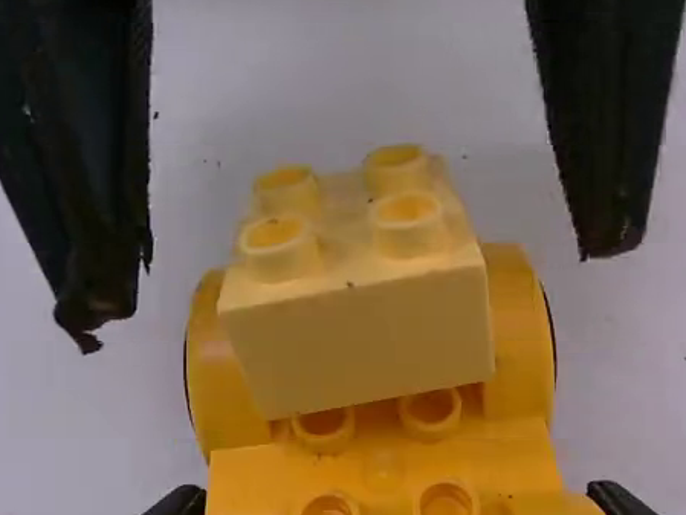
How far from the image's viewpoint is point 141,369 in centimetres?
12.5

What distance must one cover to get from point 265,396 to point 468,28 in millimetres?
169

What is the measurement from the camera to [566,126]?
0.266 ft

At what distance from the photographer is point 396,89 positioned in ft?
0.61

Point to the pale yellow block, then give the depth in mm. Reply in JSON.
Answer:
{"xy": [368, 346], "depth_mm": 79}

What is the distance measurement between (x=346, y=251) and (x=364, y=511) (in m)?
0.04

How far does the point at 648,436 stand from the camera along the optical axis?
10.2cm

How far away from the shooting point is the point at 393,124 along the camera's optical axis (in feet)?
0.57

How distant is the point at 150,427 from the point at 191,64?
133 millimetres

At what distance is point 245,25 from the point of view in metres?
0.22

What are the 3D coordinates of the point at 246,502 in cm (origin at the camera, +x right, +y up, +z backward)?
(-1.4, -3.5, -8.6)

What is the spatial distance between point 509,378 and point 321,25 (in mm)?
167

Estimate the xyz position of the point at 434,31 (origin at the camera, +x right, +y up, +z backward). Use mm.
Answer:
(32, 78, -209)

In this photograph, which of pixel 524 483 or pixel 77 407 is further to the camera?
pixel 77 407

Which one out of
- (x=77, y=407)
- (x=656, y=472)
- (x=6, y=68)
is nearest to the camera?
(x=6, y=68)

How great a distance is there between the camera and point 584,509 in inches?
2.86

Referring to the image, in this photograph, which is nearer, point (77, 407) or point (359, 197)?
point (359, 197)

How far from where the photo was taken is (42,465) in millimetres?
113
